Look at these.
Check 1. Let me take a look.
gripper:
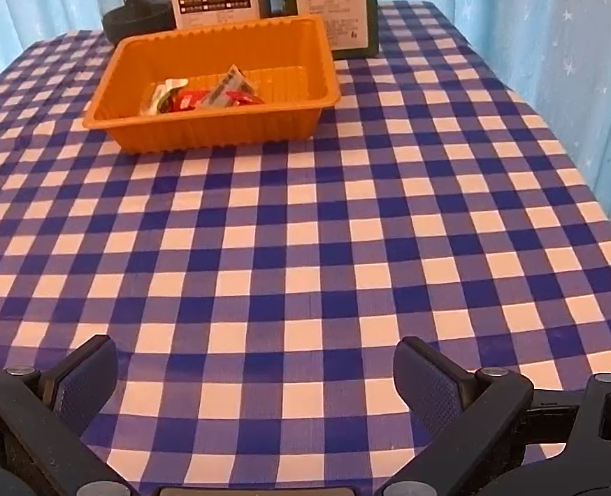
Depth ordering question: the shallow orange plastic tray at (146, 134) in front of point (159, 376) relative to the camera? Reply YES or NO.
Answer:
NO
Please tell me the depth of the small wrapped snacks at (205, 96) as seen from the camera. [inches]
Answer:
23.4
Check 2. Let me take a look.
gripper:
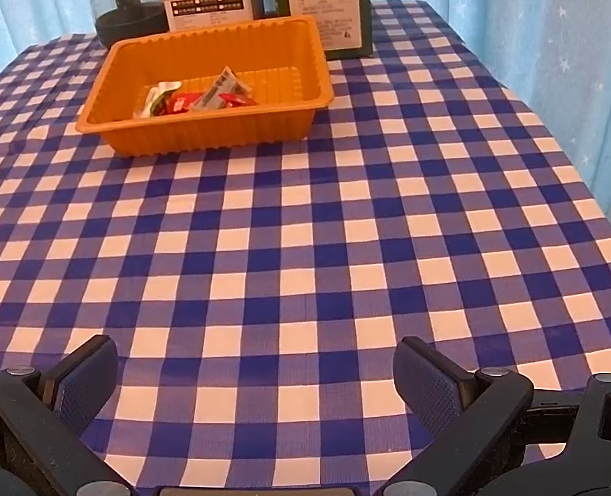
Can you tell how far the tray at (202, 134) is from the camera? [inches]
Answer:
21.3
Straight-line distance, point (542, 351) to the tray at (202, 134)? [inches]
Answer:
15.5
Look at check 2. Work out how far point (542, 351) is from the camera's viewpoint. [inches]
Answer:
13.8
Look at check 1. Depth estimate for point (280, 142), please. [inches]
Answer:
22.3
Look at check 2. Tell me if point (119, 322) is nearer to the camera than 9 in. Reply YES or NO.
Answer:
NO
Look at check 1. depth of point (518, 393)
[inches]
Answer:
3.3
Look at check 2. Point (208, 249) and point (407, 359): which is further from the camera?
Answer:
point (208, 249)
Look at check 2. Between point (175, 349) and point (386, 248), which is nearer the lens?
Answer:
point (175, 349)
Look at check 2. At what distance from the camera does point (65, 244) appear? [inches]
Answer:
18.4
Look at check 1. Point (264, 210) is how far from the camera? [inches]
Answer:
19.2
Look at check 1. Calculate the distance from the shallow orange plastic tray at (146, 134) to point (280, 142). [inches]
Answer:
5.8
